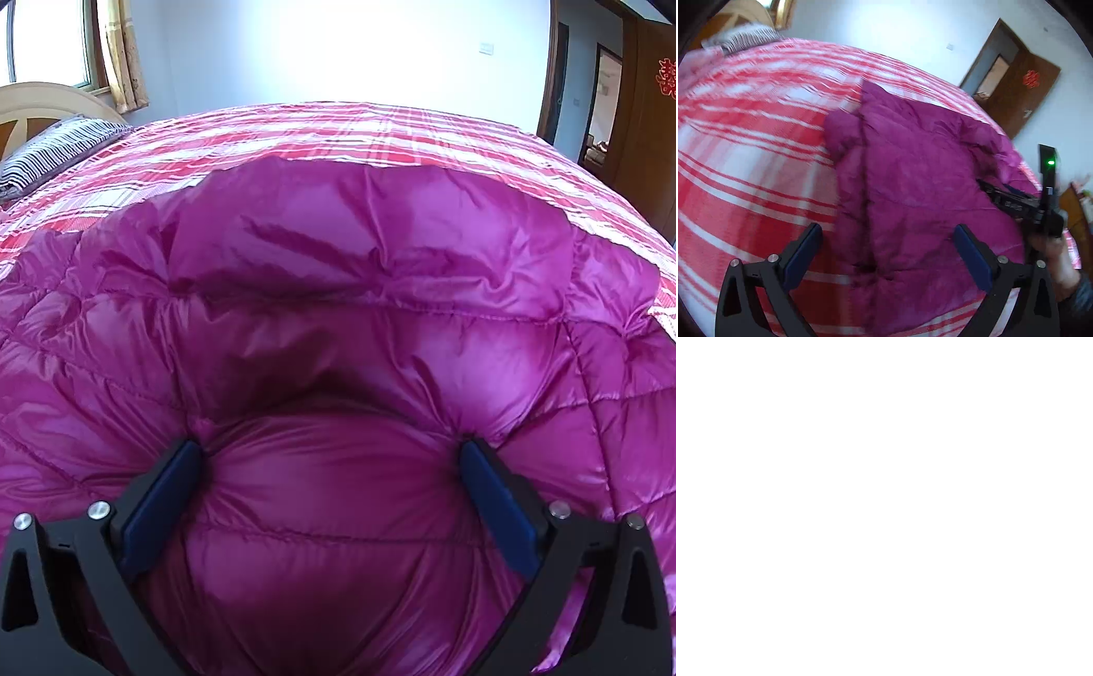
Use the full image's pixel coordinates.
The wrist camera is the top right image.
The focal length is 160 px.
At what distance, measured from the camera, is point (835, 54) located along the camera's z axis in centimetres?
50.3

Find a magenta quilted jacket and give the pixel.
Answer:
(911,181)

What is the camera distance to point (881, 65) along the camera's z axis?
0.579m

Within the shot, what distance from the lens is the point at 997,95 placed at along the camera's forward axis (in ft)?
6.376

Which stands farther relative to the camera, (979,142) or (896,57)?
(896,57)

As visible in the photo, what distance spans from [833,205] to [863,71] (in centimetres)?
48.3

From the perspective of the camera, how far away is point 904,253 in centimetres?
9.1

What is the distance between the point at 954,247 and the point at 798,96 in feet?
0.970

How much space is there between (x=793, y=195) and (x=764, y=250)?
0.049 metres

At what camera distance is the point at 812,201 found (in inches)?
4.43

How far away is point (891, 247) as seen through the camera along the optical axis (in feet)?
0.300

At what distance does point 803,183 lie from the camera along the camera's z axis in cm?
11.9

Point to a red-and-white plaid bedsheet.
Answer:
(743, 156)

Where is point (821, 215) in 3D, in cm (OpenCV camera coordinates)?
(-4.8, 2.7, 10.9)

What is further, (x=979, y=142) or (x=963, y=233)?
(x=979, y=142)

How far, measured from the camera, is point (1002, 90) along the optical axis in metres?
1.842

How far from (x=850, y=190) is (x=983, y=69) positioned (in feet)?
15.016

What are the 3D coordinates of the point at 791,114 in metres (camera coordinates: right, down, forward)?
(-0.129, -0.087, 0.174)

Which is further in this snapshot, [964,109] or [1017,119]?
[1017,119]
